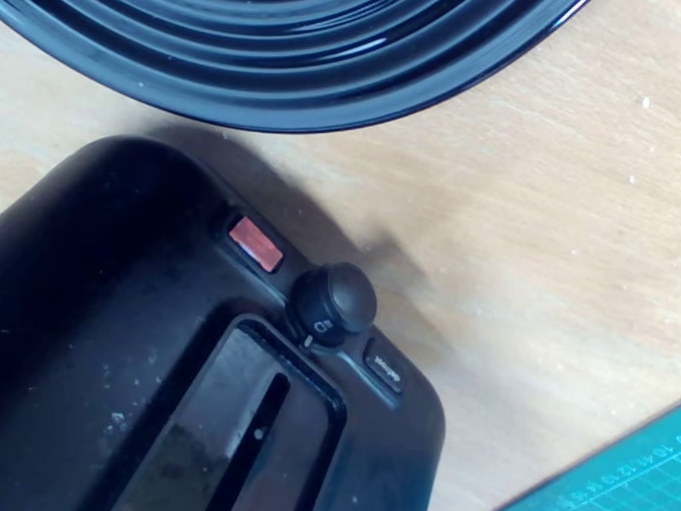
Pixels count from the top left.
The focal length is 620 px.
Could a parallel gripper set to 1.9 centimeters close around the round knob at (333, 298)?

No.

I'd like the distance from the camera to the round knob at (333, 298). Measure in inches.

11.0 inches.

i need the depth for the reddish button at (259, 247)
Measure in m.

0.286 meters.

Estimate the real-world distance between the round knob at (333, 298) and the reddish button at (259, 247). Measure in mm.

42 millimeters.

